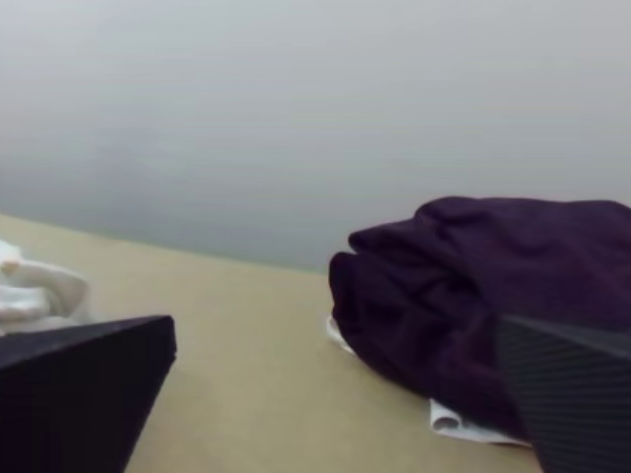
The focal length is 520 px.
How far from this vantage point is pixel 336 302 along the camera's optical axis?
39.7cm

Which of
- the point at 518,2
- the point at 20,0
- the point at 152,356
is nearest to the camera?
the point at 152,356

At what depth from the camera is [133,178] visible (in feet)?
2.38

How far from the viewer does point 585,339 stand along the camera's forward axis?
7.2cm

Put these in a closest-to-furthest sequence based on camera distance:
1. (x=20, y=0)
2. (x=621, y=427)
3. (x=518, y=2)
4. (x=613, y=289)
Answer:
(x=621, y=427) < (x=613, y=289) < (x=518, y=2) < (x=20, y=0)

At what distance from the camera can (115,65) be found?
2.244 feet

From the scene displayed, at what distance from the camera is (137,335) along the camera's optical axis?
0.298 feet

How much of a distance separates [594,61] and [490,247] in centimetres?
39.8

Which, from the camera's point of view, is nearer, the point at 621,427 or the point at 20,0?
the point at 621,427

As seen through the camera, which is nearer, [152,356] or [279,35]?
[152,356]

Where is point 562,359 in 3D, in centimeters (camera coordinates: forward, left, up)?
(7.7, -4.1, -2.1)

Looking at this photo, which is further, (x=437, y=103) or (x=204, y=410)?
(x=437, y=103)

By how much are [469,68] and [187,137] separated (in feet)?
1.27

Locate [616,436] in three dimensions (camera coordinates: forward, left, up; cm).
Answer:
(6.1, -4.2, -2.9)

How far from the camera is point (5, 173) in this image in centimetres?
76.9

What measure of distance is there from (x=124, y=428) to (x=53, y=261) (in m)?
0.50

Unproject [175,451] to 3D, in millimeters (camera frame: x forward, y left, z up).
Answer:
(278, 82, -126)

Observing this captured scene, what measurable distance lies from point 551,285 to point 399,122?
37.7cm

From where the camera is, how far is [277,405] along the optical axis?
0.34 metres

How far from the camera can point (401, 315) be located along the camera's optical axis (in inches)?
13.95

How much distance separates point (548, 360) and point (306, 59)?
2.001 feet

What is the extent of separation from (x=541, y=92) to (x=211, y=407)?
1.753ft

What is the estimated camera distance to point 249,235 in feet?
2.35
